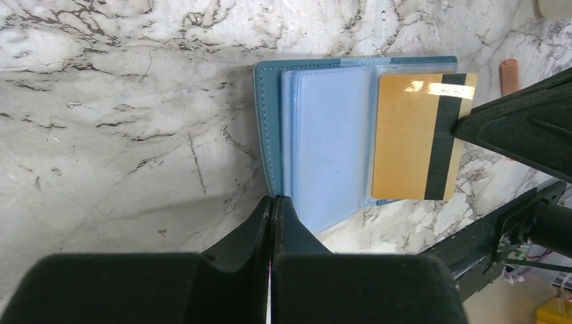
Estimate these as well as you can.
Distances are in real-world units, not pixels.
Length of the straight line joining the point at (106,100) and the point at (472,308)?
19.5 inches
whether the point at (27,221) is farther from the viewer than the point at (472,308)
no
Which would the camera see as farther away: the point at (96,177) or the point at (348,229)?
the point at (348,229)
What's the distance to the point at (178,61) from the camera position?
4.9 inches
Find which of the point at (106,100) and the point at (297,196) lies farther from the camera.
the point at (297,196)
